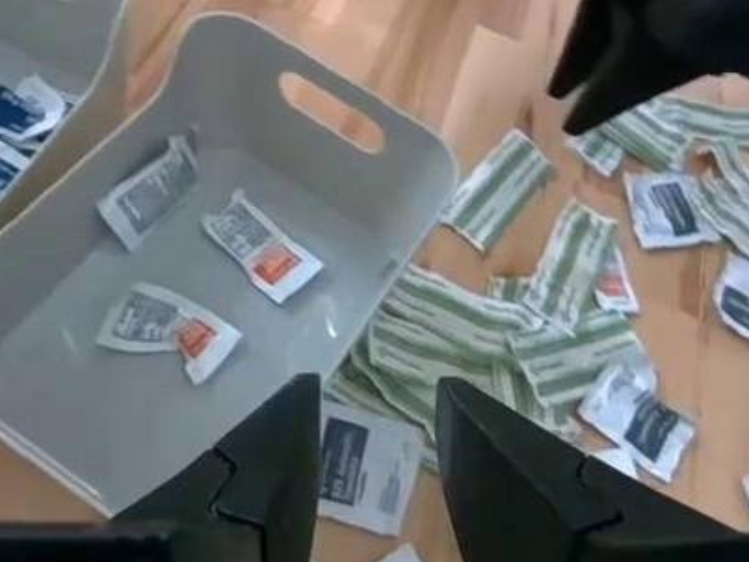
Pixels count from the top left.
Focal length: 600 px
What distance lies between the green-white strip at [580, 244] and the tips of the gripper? About 27.6 centimeters
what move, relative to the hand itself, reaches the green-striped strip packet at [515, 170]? Right by 10.3 centimeters / up by 0.9 centimeters / forward by 27.5 centimeters
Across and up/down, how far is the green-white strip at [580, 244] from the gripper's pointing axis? Right by 13.4 centimeters / down by 2.8 centimeters
